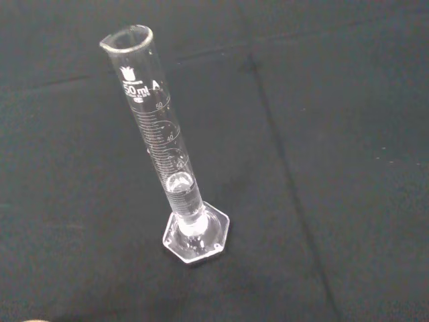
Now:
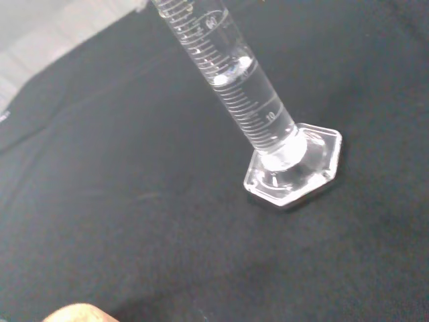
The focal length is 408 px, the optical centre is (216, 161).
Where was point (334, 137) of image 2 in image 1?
[225, 220]
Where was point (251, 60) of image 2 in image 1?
[192, 177]
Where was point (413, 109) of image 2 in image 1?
[274, 212]
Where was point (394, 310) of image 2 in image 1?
out of view
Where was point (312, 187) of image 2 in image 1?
[208, 254]
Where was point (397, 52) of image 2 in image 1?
[270, 164]
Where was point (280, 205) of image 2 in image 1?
[186, 262]
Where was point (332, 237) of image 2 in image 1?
[218, 291]
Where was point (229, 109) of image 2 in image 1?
[169, 200]
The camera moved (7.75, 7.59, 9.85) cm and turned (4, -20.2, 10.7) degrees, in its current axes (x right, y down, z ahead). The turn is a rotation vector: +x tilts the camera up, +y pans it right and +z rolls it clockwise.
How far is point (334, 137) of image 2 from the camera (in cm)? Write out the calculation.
Match in image 1: (225, 220)
Lens distortion: small
Without the rotation = (225, 220) rotated by (-4, 20.2, -10.7) degrees = (392, 238)
Shift in y = 238 - 137 = 101 px
Pixels from centre = 238 - 161 = 77 px
Depth = (focal length × move down - pixels from centre × move ahead) / shift = (408 × 7.59 - 77 × 9.85) / 101 = (3096.72 - 758.45) / 101 = 2338.27 / 101 = 23.2 cm
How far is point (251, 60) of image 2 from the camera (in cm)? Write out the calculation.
Match in image 1: (192, 177)
Lens distortion: small
Without the rotation = (192, 177) rotated by (-4, 20.2, -10.7) degrees = (345, 198)
Shift in y = 198 - 60 = 138 px
Pixels from centre = 198 - 161 = 37 px
Depth = (focal length × move down - pixels from centre × move ahead) / shift = (408 × 7.59 - 37 × 9.85) / 138 = (3096.72 - 364.45) / 138 = 2732.27 / 138 = 19.8 cm
